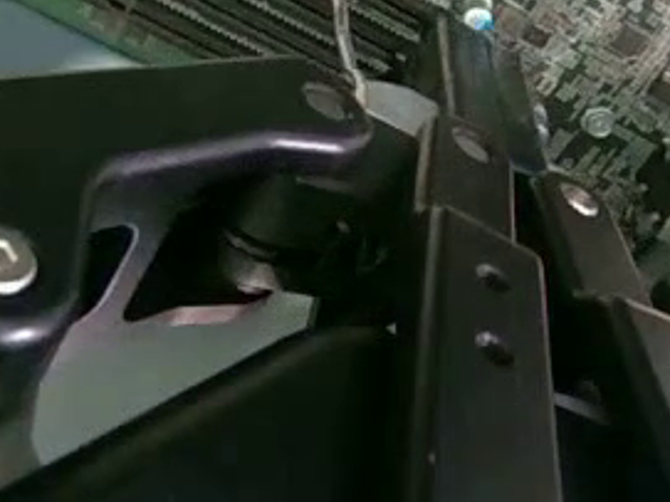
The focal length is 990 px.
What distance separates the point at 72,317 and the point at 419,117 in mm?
64

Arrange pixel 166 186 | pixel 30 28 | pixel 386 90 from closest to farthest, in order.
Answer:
pixel 166 186 < pixel 386 90 < pixel 30 28

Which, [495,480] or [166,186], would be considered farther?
[166,186]

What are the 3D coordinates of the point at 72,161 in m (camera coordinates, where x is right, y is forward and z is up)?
(-0.023, 0.086, 0.008)

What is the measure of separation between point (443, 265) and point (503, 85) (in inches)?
2.36

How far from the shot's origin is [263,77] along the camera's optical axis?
0.359ft

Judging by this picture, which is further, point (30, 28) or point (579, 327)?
point (30, 28)

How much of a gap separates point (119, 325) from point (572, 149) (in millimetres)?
160

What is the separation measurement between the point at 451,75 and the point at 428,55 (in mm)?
13

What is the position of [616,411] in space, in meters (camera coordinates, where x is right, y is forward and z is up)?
(0.026, 0.090, -0.015)

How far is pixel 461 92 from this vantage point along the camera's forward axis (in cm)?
13.3

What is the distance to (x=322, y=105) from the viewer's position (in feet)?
0.364

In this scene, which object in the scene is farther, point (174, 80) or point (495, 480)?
point (174, 80)

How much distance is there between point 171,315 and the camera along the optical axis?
107 millimetres

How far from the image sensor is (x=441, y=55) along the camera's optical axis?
0.464 ft

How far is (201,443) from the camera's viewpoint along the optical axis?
0.072m

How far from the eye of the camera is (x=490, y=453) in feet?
0.236

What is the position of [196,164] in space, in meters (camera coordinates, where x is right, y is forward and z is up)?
(-0.013, 0.096, 0.009)

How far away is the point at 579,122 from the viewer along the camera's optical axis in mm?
232

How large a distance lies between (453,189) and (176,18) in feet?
0.432

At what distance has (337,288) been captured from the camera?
0.113 m

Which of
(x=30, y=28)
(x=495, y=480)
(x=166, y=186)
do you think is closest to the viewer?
(x=495, y=480)

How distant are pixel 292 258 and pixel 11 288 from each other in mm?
43
